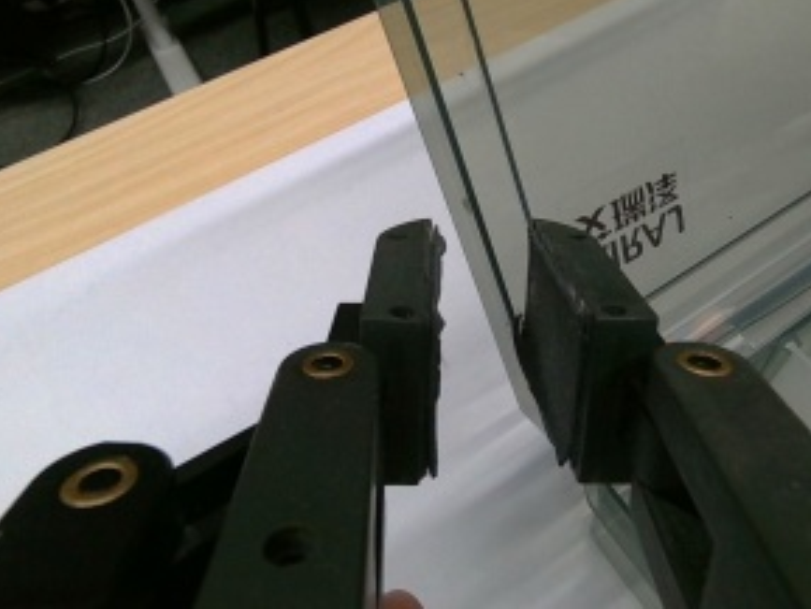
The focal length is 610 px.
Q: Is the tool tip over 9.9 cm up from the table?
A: No
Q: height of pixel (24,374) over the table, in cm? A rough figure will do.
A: 0 cm
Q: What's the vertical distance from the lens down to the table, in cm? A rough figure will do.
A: 15 cm
